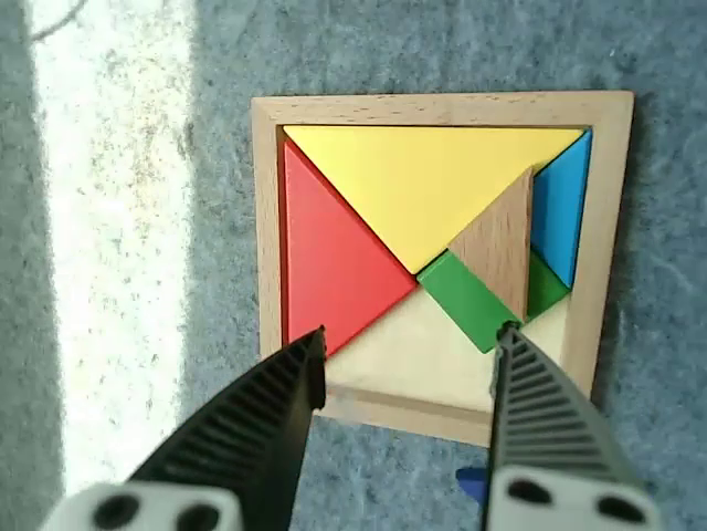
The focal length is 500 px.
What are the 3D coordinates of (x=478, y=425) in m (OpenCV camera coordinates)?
(0.047, 0.059, 0.186)

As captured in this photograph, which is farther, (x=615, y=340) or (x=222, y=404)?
(x=615, y=340)

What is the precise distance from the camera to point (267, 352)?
0.20 metres

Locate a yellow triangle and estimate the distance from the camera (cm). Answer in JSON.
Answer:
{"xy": [425, 184], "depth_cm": 16.2}

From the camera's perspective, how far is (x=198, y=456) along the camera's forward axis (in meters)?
0.09

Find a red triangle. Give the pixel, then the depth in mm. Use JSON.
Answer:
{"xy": [330, 253], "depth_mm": 179}

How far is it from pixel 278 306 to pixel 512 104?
10.8 cm

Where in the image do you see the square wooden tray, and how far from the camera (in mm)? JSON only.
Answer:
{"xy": [609, 238], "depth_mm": 152}

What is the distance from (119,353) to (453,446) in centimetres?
15.7

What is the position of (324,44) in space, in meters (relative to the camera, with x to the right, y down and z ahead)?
(-0.009, -0.075, 0.170)

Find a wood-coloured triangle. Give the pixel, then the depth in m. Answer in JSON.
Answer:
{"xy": [502, 242], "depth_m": 0.159}

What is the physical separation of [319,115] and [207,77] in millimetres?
50

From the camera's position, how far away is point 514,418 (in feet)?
0.30

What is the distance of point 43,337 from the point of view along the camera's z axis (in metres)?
0.25

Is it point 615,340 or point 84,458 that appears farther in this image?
point 84,458

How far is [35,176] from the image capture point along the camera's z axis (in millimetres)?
224

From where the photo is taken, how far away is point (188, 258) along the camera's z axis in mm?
210

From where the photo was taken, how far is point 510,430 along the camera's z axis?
8.8cm

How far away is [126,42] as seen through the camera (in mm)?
193

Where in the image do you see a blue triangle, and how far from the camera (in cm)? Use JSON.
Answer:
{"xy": [561, 204], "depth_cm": 15.3}

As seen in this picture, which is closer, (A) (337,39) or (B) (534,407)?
(B) (534,407)

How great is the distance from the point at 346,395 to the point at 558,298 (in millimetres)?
88
